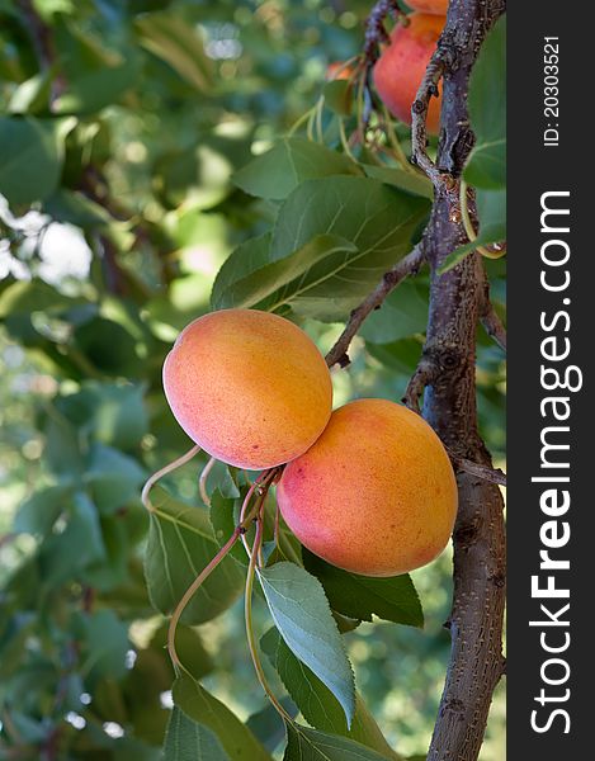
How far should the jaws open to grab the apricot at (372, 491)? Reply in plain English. 0.048 m or so.
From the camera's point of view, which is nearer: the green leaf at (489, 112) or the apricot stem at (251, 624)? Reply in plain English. The green leaf is the nearer one.
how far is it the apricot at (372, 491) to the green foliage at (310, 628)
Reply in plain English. Around 0.042 m, point to point.
